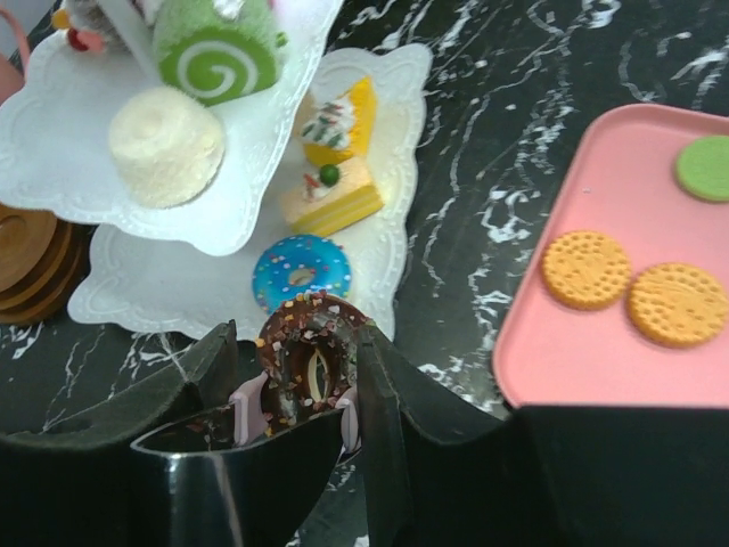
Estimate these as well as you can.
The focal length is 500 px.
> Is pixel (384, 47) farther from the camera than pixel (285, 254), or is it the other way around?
pixel (384, 47)
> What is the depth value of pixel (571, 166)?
34.5 centimeters
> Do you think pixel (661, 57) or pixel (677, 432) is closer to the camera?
pixel (677, 432)
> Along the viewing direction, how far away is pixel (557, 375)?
29.3 centimeters
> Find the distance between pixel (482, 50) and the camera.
39.8 centimeters
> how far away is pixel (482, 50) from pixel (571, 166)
12.5 centimeters
